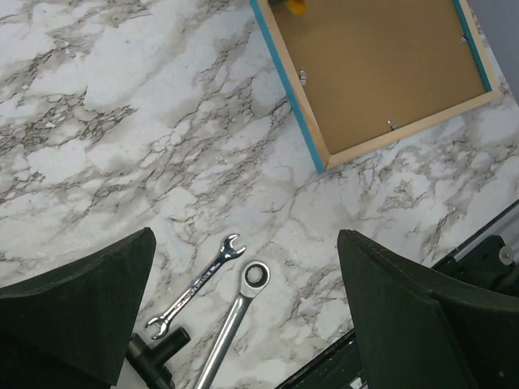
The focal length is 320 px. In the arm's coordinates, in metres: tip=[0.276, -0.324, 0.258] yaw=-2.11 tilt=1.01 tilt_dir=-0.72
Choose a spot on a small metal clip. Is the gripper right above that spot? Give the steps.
Small metal clip: pixel (302, 72)
Where the gripper would land: (201, 235)
Offset right in the image ~ 0.126 m
Offset up in the image ~ 0.213 m
Image right, in the arm's axes = (cos(yaw), sin(yaw)) = (cos(-2.11), sin(-2.11)) = (-0.513, -0.858)
Image up, in the arm's axes = (-sin(yaw), cos(yaw)) = (0.858, -0.513)
Move = offset right * image right + offset up * image up = 0.126 * (-0.513, -0.858) + 0.213 * (0.858, -0.513) = (0.118, -0.217) m
New position = tip + move = (0.276, -0.324) + (0.118, -0.217) = (0.394, -0.541) m
Distance to move = sqrt(0.118**2 + (-0.217)**2) = 0.247 m
Lined up (within 0.02 m)? 0.247 >= 0.02, so no
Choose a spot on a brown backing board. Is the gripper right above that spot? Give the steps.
Brown backing board: pixel (383, 61)
Where the gripper would land: (201, 235)
Offset right in the image ~ 0.251 m
Offset up in the image ~ 0.245 m
Image right, in the arm's axes = (cos(yaw), sin(yaw)) = (cos(-2.11), sin(-2.11)) = (-0.513, -0.858)
Image up, in the arm's axes = (-sin(yaw), cos(yaw)) = (0.858, -0.513)
Move = offset right * image right + offset up * image up = 0.251 * (-0.513, -0.858) + 0.245 * (0.858, -0.513) = (0.081, -0.341) m
New position = tip + move = (0.276, -0.324) + (0.081, -0.341) = (0.357, -0.665) m
Distance to move = sqrt(0.081**2 + (-0.341)**2) = 0.350 m
Lined up (within 0.02 m)? 0.350 >= 0.02, so no
